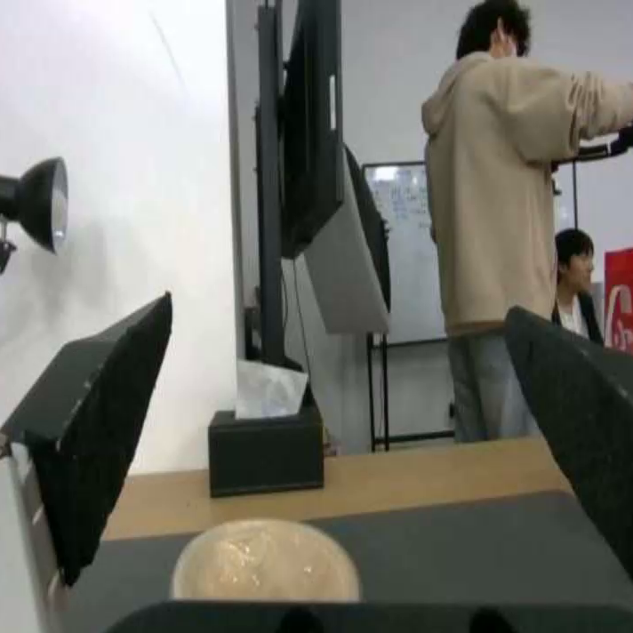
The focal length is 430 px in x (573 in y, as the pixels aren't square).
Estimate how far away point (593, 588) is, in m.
0.450
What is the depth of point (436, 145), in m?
1.534
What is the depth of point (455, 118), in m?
1.413
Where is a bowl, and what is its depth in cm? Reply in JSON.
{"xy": [267, 560], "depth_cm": 43.9}
